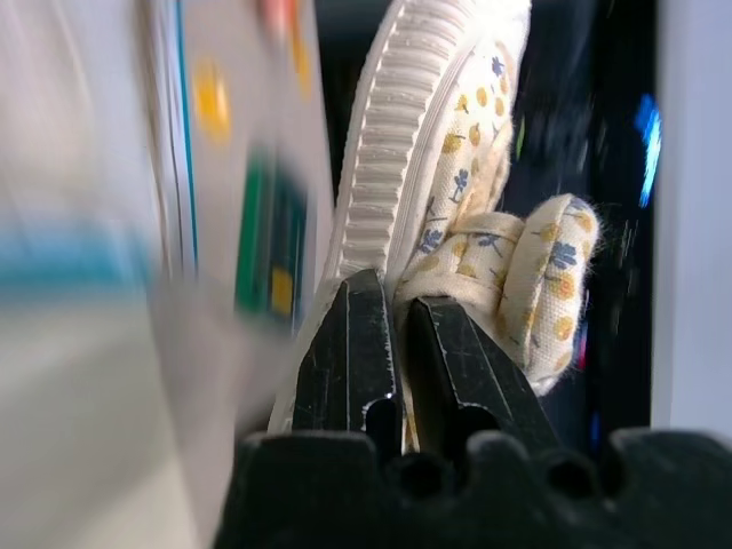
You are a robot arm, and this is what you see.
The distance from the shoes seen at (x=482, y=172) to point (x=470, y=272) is 3 cm.
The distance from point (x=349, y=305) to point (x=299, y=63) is 46 cm.
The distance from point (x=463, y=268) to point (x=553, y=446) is 4 cm.
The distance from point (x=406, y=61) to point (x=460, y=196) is 3 cm.
